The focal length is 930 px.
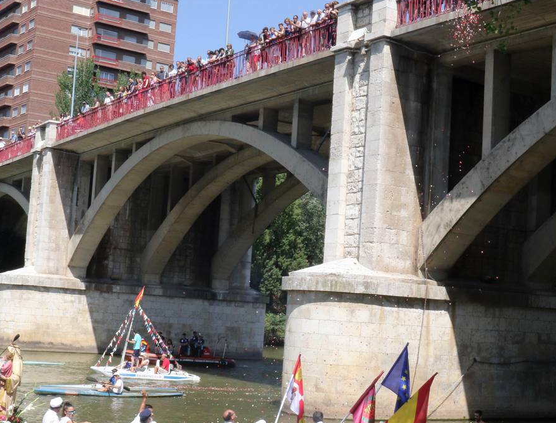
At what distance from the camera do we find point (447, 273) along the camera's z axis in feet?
69.7

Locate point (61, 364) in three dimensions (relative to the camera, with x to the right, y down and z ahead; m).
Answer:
(-7.89, 5.56, 33.81)

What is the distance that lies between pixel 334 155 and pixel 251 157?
1175 centimetres

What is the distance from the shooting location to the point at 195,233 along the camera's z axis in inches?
1617

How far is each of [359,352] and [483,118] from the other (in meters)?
5.95

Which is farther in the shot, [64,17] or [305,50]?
[64,17]

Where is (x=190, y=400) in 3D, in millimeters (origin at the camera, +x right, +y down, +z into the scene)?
(-2355, 5074, 24917)

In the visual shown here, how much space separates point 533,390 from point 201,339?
1837 cm

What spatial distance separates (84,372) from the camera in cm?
3144

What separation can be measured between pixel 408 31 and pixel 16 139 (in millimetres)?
30814

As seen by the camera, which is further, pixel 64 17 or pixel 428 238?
pixel 64 17

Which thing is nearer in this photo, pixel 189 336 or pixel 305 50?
pixel 305 50

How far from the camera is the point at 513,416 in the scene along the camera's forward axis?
73.0ft

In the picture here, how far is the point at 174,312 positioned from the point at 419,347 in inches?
839

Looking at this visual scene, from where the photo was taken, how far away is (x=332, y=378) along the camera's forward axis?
776 inches

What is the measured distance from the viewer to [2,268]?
179 feet

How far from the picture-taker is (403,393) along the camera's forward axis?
48.9 ft

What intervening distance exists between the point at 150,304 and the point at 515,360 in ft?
68.5

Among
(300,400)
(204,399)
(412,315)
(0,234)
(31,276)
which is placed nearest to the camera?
(300,400)

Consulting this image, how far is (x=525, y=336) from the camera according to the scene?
73.1 feet

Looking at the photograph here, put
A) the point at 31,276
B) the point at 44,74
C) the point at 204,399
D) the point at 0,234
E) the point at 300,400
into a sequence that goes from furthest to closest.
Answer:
the point at 44,74 > the point at 0,234 > the point at 31,276 > the point at 204,399 > the point at 300,400

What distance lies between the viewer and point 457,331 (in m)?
21.0

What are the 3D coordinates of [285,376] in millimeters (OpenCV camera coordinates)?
(165, 3774, 21101)
